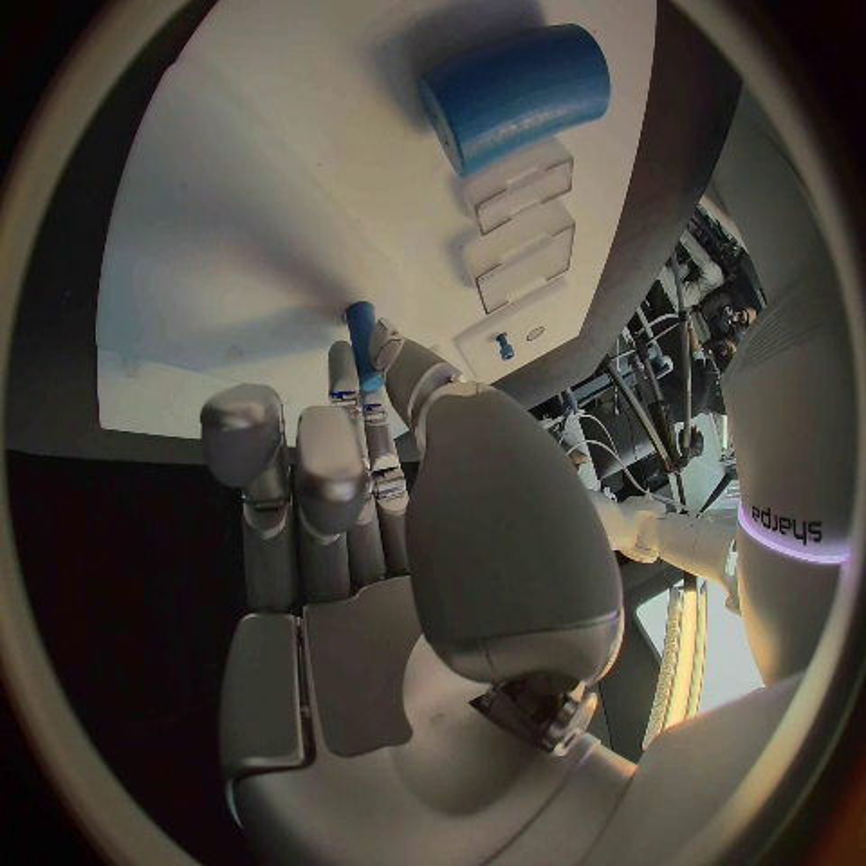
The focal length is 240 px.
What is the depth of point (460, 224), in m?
0.110
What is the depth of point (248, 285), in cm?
9.0
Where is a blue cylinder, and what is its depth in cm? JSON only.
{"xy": [359, 316], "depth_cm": 12.4}
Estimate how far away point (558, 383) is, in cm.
54.9
